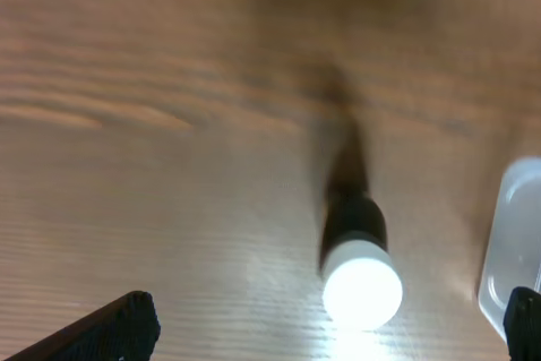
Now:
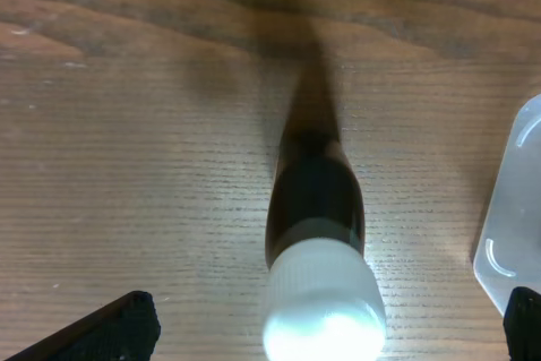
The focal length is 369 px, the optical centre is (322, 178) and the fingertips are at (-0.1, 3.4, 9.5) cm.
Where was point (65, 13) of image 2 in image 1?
[184, 99]
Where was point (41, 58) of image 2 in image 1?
[163, 129]
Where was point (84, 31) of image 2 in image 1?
[195, 111]
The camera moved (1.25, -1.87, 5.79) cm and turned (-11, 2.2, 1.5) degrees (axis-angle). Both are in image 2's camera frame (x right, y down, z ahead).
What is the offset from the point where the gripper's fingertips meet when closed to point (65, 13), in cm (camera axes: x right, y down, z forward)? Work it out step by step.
Match in image 1: (184, 99)
Lens distortion: small
With the camera's turn undone = (184, 99) rotated by (11, -2.2, -1.5) degrees = (155, 23)
Parallax in x = 155 - 65 = 90 px
Pixels from centre = 155 - 322 = -167 px
Depth = (focal length * move right - pixels from centre * move ahead) / parallax = (369 * 1.25 - (-167) * 5.79) / 90 = (461.25 - (-966.93)) / 90 = 1428.18 / 90 = 15.9 cm
Right of the camera: about -11.3 cm
Down from the camera: about -7.2 cm
From the fingertips = (right, down, depth) - fingertips = (-11.3, -7.2, 15.9) - (-0.1, 3.4, 9.5) = (-11.2, -10.6, 6.4) cm
Would closing now pinch that exact spot? no
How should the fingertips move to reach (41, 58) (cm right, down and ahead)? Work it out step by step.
Match in image 1: (163, 129)
Lens distortion: small
With the camera's turn undone = (163, 129) rotated by (11, -2.2, -1.5) degrees = (136, 57)
Parallax in x = 136 - 41 = 95 px
Pixels from centre = 136 - 322 = -186 px
Depth = (focal length * move right - pixels from centre * move ahead) / parallax = (369 * 1.25 - (-186) * 5.79) / 95 = (461.25 - (-1076.94)) / 95 = 1538.19 / 95 = 16.2 cm
Right of the camera: about -12.5 cm
Down from the camera: about -5.4 cm
From the fingertips = (right, down, depth) - fingertips = (-12.5, -5.4, 16.2) - (-0.1, 3.4, 9.5) = (-12.4, -8.8, 6.7) cm
Would closing now pinch that exact spot? no
